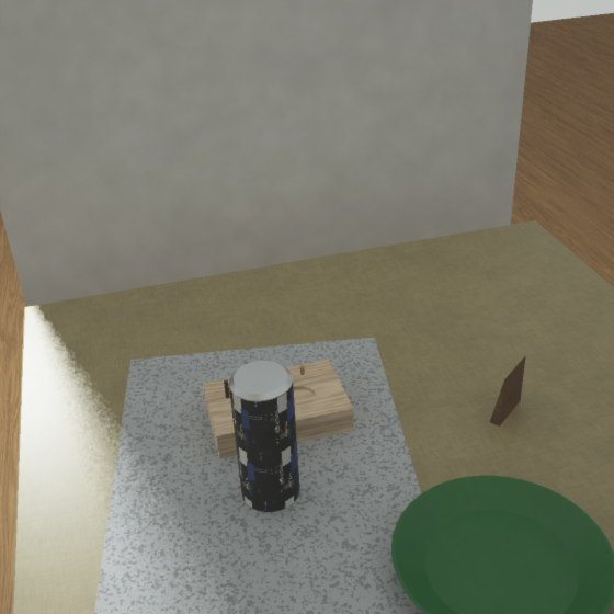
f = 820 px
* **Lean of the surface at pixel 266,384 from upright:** 90 deg
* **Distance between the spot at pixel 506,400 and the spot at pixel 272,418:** 0.264 meters
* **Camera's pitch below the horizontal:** 32 deg
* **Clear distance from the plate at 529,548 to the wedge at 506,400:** 0.093 meters
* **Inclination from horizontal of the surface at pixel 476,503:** 31 deg
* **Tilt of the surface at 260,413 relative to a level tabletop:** 90 deg
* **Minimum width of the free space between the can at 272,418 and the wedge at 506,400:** 0.208 meters
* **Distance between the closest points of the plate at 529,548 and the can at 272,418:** 0.096 meters
